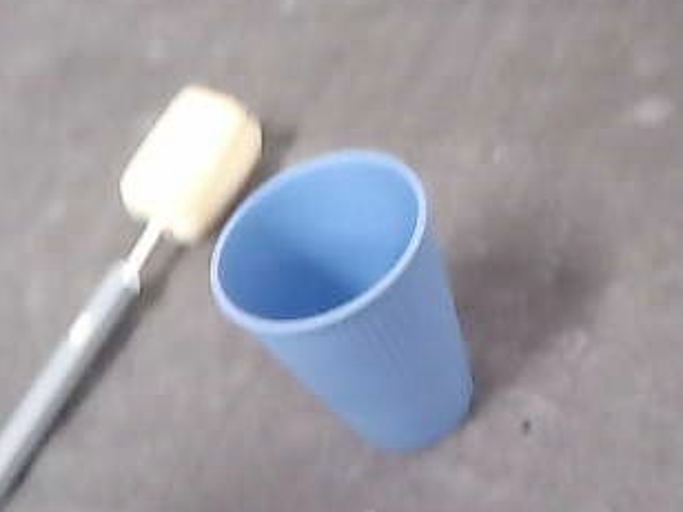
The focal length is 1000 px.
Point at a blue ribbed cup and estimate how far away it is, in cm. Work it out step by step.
Pixel: (329, 264)
Edge pixels: (299, 167), (372, 443)
Apparent size = √((372 − 299)² + (443 − 167)²) = 285 px
Physical size ≈ 11.4 cm
Depth = focal length × physical size ÷ apparent size = 1000 × 11.4 ÷ 285 = 40.0 cm
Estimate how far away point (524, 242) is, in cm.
46.1
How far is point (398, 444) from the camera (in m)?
0.41
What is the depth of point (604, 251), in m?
0.44
